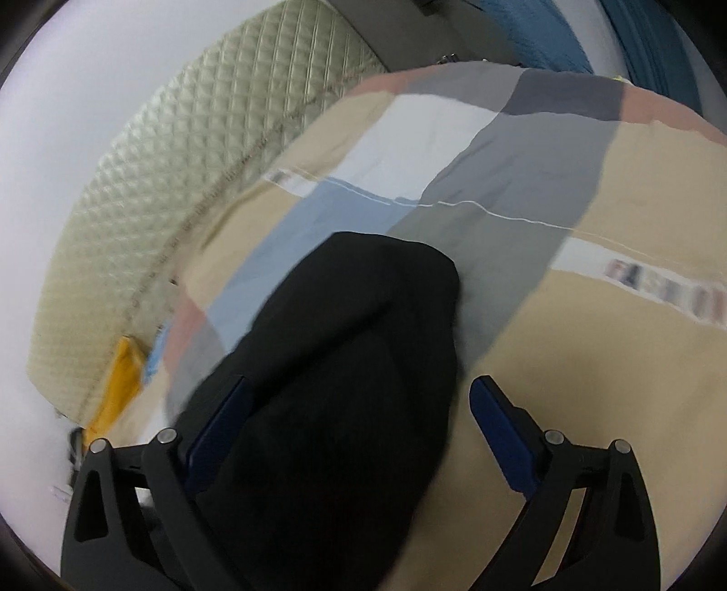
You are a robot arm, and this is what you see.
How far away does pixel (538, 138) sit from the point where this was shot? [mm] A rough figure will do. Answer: 198 millimeters
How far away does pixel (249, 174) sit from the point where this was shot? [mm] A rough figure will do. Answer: 596 millimeters
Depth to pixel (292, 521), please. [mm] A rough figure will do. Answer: 87 millimeters
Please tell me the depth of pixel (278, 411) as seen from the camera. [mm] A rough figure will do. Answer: 116 millimeters
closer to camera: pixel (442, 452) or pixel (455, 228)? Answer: Pixel (442, 452)
